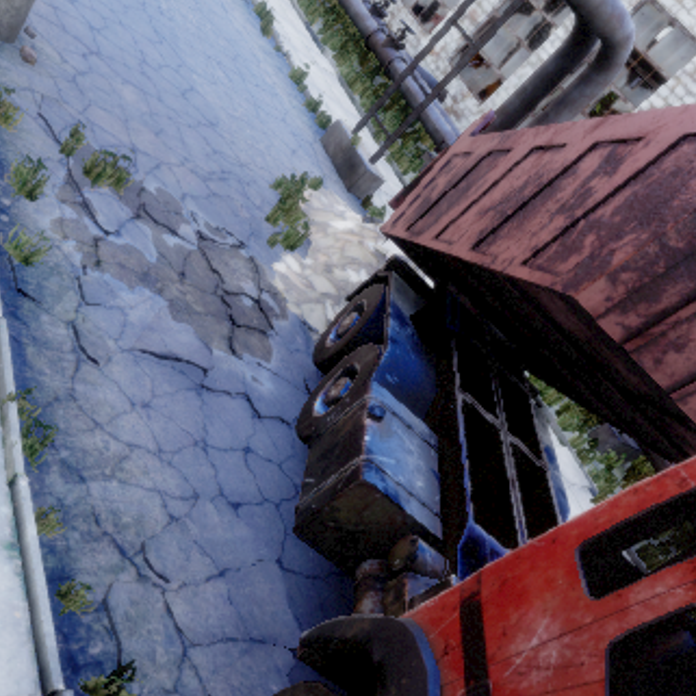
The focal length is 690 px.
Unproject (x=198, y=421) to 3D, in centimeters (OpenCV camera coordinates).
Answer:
(-145, 72, 650)

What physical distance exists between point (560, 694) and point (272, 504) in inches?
163

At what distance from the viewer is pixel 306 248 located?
37.0ft

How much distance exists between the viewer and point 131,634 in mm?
4301

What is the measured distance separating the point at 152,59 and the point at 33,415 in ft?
28.9

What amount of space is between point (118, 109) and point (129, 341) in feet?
15.2

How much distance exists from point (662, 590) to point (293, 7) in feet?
80.9

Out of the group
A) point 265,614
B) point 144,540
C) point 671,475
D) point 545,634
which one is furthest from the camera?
point 265,614

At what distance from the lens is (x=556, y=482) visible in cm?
803

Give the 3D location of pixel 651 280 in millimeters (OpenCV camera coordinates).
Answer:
(1731, -340, 4553)

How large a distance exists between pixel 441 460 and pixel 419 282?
3520 millimetres

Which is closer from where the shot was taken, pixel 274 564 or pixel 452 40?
pixel 274 564

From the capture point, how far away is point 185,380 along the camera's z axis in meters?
6.78

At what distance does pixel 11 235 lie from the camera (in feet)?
19.3

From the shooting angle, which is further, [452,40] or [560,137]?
[452,40]

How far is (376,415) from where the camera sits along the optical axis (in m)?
5.63

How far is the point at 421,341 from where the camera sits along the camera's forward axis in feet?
24.7

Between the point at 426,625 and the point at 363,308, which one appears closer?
the point at 426,625

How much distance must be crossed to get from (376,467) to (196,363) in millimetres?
2457

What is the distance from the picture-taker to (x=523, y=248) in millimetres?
5764

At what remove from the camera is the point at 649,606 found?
8.87 ft

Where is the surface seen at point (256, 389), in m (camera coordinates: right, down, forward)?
(-1.02, 0.47, 7.59)

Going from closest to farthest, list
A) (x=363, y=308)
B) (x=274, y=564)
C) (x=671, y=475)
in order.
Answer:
(x=671, y=475)
(x=274, y=564)
(x=363, y=308)
